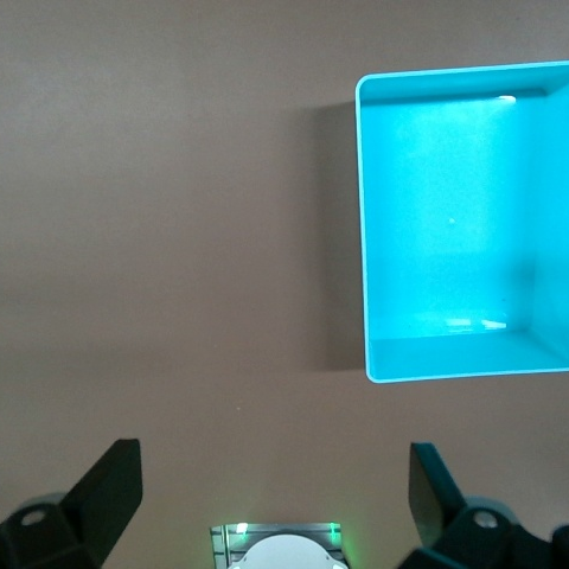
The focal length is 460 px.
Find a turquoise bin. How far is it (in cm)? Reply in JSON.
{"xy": [479, 159], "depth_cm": 54.9}
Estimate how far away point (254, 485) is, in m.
0.67
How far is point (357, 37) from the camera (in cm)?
51.2
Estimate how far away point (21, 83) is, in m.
0.52
